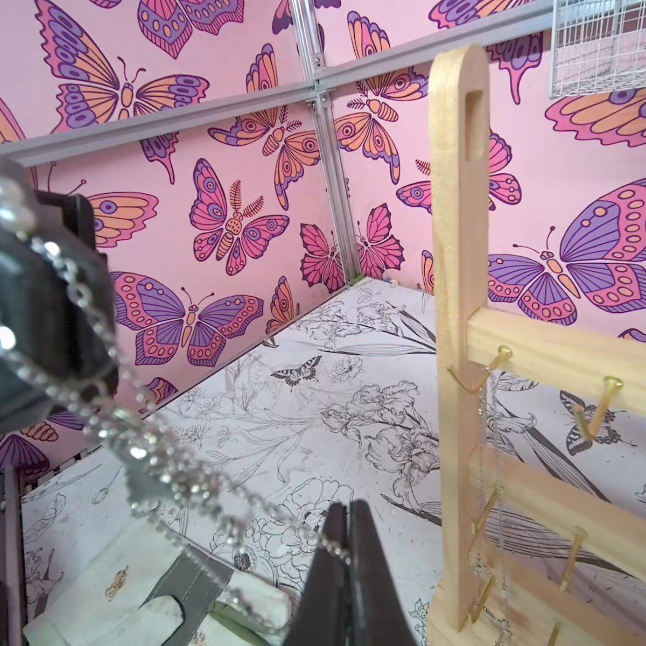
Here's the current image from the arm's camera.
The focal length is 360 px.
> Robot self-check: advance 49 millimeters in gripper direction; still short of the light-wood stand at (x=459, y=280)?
yes
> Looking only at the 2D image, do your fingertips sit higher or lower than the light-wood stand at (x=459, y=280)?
lower
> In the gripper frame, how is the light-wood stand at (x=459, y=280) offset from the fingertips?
right: 4.7 centimeters / up: 3.1 centimeters / forward: 8.4 centimeters
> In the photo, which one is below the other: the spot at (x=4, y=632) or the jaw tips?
the spot at (x=4, y=632)
